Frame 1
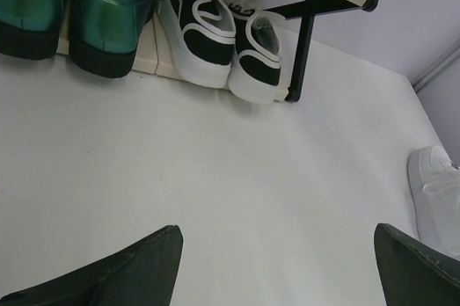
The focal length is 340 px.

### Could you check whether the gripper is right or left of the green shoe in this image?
right

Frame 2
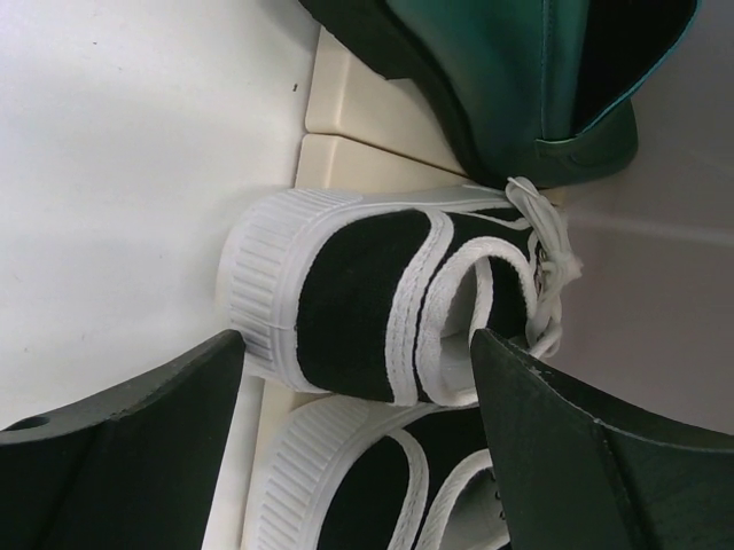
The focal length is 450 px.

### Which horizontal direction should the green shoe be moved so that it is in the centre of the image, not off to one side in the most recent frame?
left

